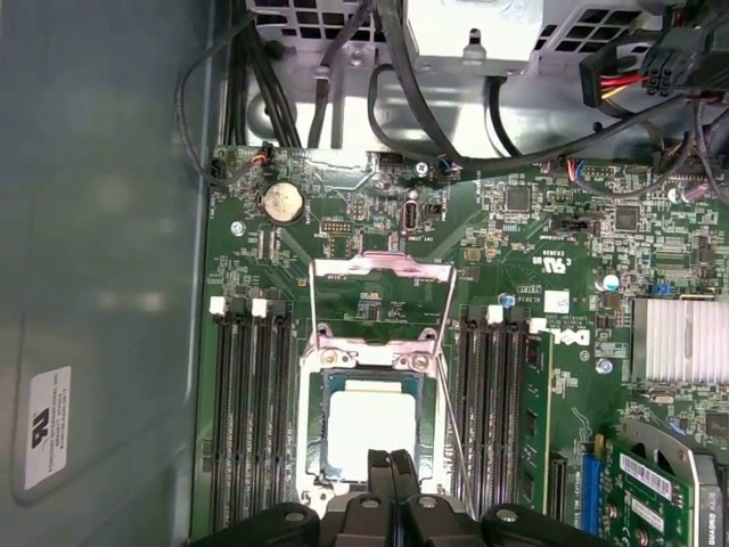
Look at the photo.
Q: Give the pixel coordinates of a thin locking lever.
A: (458,447)
